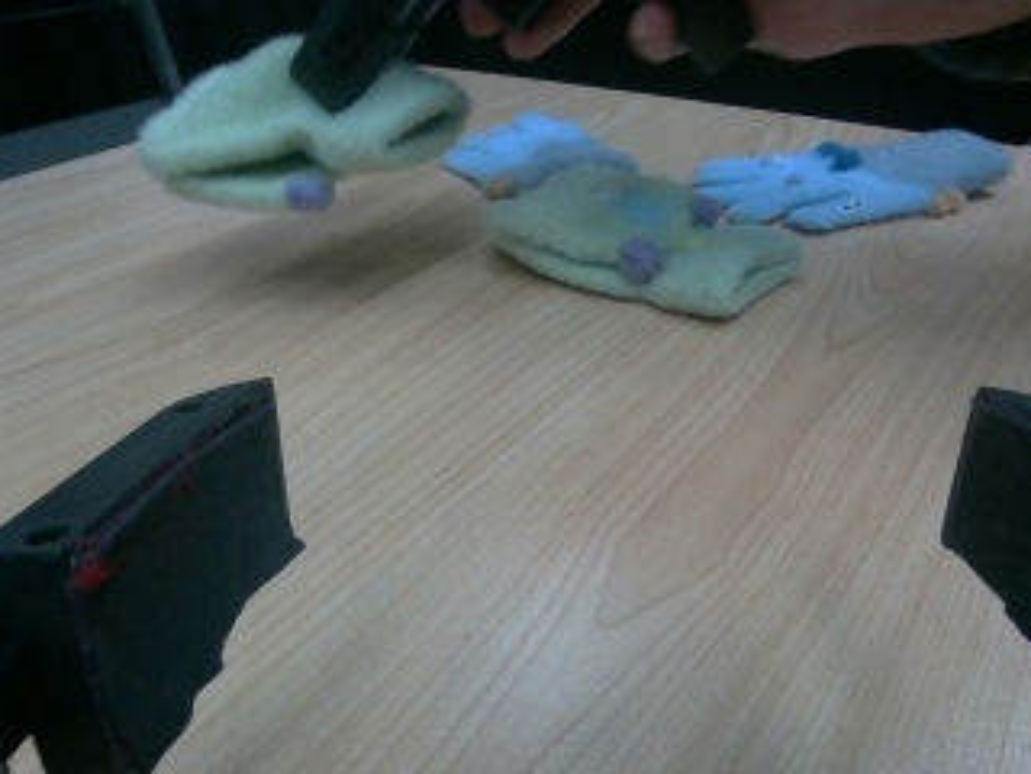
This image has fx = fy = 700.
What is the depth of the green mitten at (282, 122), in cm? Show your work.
Real size ~ 11.5 cm
Endpoints: (146, 122), (462, 122)
Size in pixels = 462 - 146 = 316 px
Distance = focal length * real size / size in pixels = 700 * 11.5 / 316 = 25.5 cm
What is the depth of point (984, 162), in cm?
32.3
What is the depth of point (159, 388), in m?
0.232
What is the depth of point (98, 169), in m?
0.432
